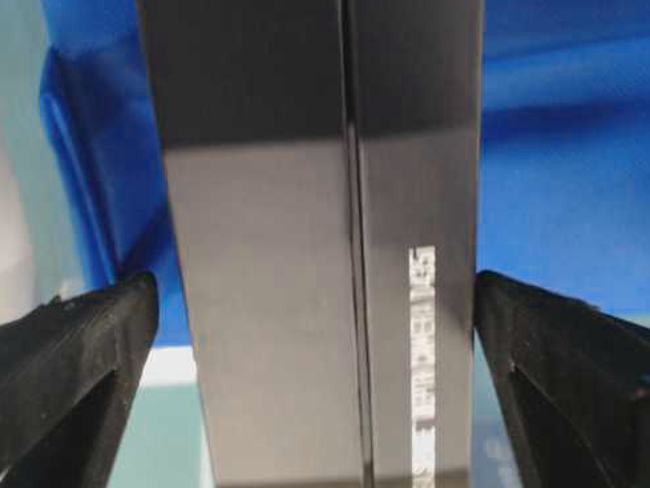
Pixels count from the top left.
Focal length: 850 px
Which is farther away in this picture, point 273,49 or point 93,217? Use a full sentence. Of point 273,49 and point 93,217, the camera is farther from point 93,217.
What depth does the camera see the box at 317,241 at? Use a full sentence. Along the camera's viewing axis, the box at 317,241 is 14.6 centimetres out.
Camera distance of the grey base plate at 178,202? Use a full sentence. I can't answer that: there isn't a grey base plate in the photo.
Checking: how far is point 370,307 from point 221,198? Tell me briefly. Straight-line distance, point 370,307 to point 221,198: 3.4 centimetres.
